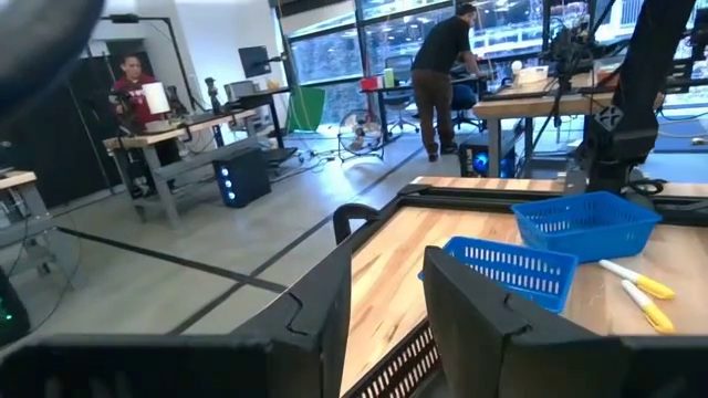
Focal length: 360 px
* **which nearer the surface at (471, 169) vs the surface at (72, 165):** surface at (471, 169)
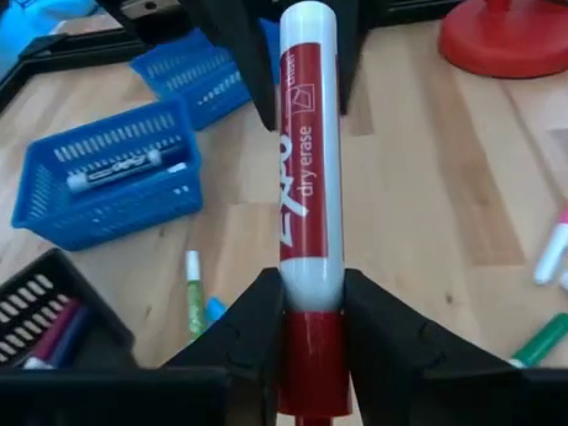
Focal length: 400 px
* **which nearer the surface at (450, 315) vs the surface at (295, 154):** surface at (295, 154)
